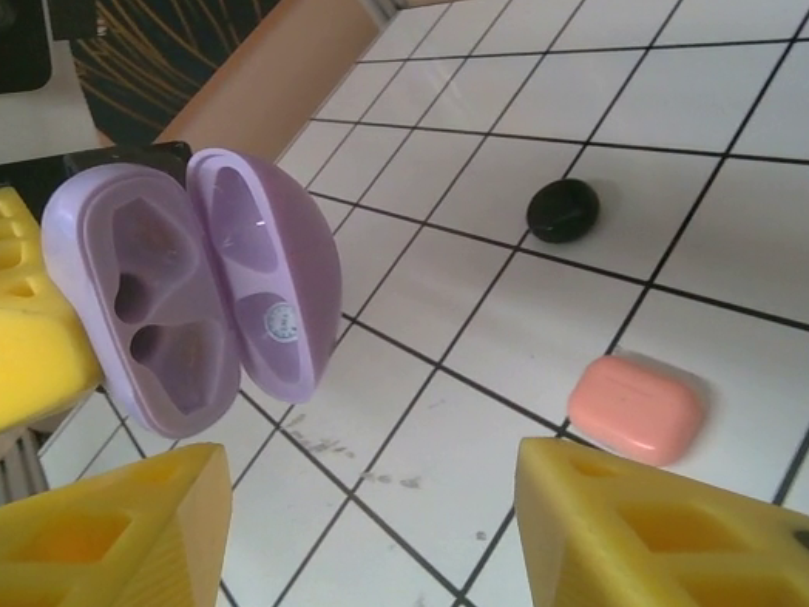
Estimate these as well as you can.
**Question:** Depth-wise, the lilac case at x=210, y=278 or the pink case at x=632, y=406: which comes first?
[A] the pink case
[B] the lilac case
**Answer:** B

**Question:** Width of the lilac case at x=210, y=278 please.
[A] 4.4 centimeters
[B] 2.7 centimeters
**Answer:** A

